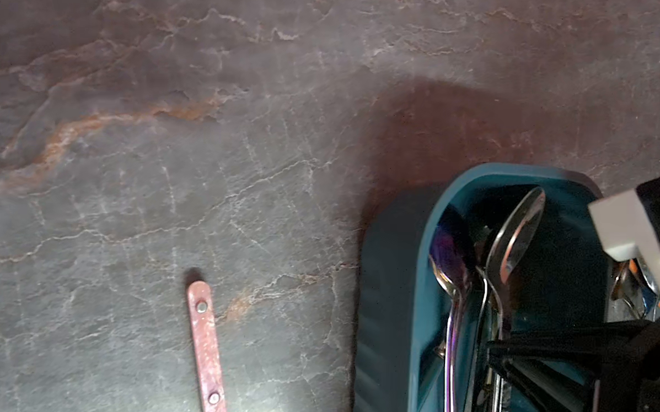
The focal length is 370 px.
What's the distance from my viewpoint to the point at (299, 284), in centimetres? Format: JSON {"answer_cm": 21.6}
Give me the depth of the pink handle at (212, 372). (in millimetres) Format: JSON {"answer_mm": 179}
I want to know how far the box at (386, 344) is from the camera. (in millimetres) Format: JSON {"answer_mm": 195}
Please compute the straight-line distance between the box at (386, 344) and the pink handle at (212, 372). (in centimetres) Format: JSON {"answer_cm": 9.2}
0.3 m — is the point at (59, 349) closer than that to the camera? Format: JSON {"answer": true}
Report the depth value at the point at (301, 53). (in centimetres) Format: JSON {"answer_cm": 21.6}
